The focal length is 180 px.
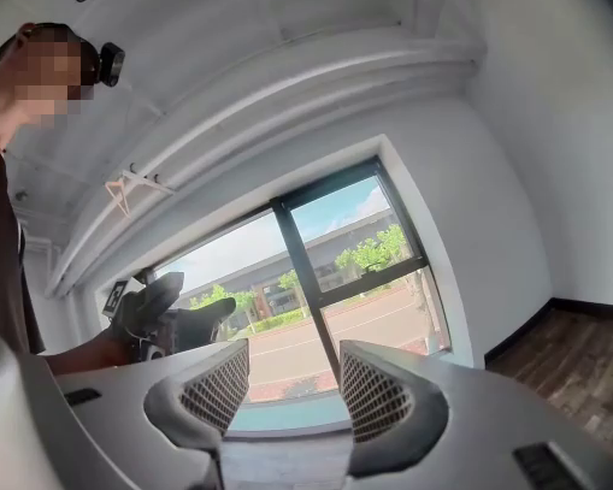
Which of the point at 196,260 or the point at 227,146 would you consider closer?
the point at 227,146

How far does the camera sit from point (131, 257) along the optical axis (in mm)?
1190

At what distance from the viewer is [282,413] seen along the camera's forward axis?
1052 millimetres

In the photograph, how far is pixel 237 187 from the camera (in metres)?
1.098

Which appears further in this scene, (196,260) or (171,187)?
(196,260)

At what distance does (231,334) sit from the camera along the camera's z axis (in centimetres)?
132.9

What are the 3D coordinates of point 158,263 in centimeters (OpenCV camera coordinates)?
(-146.1, 16.4, 145.9)

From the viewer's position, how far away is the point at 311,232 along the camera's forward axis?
1.343 metres

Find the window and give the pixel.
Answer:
(346, 265)

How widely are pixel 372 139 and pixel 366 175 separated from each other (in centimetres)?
29.9

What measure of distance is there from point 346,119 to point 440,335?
166.2 centimetres

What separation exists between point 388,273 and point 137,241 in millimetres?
2000

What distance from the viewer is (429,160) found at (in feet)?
3.140

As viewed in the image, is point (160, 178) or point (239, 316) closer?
point (160, 178)

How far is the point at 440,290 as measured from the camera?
1.058 m

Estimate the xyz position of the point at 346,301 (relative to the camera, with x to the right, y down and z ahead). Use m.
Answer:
(0.291, 0.407, 1.271)

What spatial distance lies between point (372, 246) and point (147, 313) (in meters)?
1.312

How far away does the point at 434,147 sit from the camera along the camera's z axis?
962 millimetres
